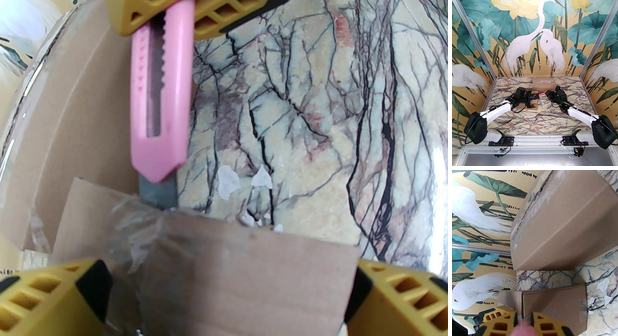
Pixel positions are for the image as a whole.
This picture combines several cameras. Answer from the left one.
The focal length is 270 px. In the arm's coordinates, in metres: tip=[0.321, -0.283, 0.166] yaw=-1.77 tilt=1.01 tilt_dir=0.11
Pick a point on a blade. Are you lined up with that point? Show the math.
Blade: at (158, 194)
Going straight down, the gripper lands at: (210, 269)
Gap right in the image: about -0.016 m
Gap up in the image: about 0.028 m
Image right, in the arm's axes = (cos(yaw), sin(yaw)) = (cos(-1.77), sin(-1.77)) = (-0.198, -0.980)
Image up, in the arm's axes = (-sin(yaw), cos(yaw)) = (0.980, -0.198)
Move = gap right * image right + gap up * image up = -0.016 * (-0.198, -0.980) + 0.028 * (0.980, -0.198) = (0.031, 0.010) m
Target = tip + move = (0.321, -0.283) + (0.031, 0.010) = (0.352, -0.273) m
Length of the move = sqrt(0.031^2 + 0.010^2) = 0.033 m
Lined up (within 0.02 m)? 0.033 >= 0.02, so no
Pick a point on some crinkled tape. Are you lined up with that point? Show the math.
Crinkled tape: at (128, 221)
Going straight down, the gripper lands at: (210, 269)
Gap right in the image: about -0.028 m
Gap up in the image: about 0.018 m
Image right, in the arm's axes = (cos(yaw), sin(yaw)) = (cos(-1.77), sin(-1.77)) = (-0.198, -0.980)
Image up, in the arm's axes = (-sin(yaw), cos(yaw)) = (0.980, -0.198)
Move = gap right * image right + gap up * image up = -0.028 * (-0.198, -0.980) + 0.018 * (0.980, -0.198) = (0.023, 0.024) m
Target = tip + move = (0.321, -0.283) + (0.023, 0.024) = (0.344, -0.259) m
Length of the move = sqrt(0.023^2 + 0.024^2) = 0.033 m
Lined up (within 0.02 m)? 0.033 >= 0.02, so no
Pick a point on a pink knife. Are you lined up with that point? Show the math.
Pink knife: at (161, 95)
Going straight down, the gripper lands at: (210, 269)
Gap right in the image: about -0.005 m
Gap up in the image: about 0.058 m
Image right, in the arm's axes = (cos(yaw), sin(yaw)) = (cos(-1.77), sin(-1.77)) = (-0.198, -0.980)
Image up, in the arm's axes = (-sin(yaw), cos(yaw)) = (0.980, -0.198)
Move = gap right * image right + gap up * image up = -0.005 * (-0.198, -0.980) + 0.058 * (0.980, -0.198) = (0.058, -0.007) m
Target = tip + move = (0.321, -0.283) + (0.058, -0.007) = (0.379, -0.290) m
Length of the move = sqrt(0.058^2 + (-0.007)^2) = 0.058 m
Lined up (within 0.02 m)? 0.058 >= 0.02, so no
